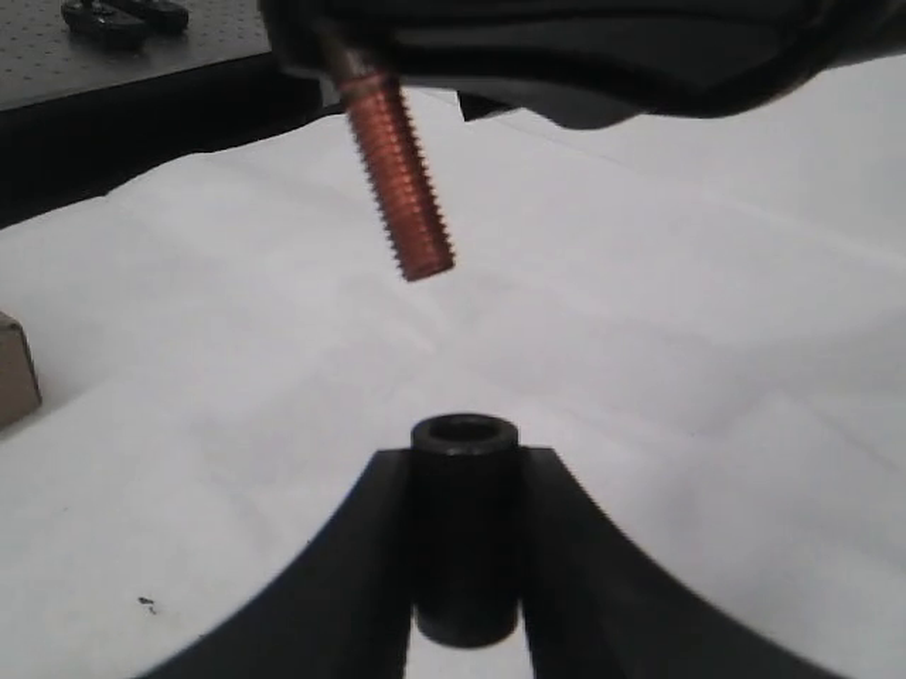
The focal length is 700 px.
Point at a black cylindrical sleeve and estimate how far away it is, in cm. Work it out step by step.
Location: (463, 534)
Edge pixels: (464, 413), (464, 648)
Span in pixels = 648 − 413 = 235 px
True span ≈ 3.6 cm
Distance from the camera = focal length × true span / span in pixels = 700 × 3.6 / 235 = 10.7 cm
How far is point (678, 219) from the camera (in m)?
0.609
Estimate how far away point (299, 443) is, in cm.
34.6
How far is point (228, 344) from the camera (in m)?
0.401
